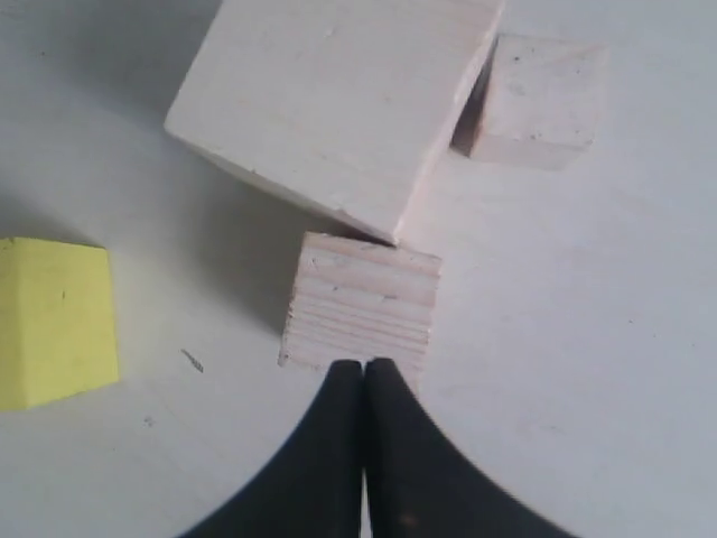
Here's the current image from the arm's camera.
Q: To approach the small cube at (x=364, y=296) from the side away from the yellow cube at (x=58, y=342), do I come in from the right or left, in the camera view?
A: right
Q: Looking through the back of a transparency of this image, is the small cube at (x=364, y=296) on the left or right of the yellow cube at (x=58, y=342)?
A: left
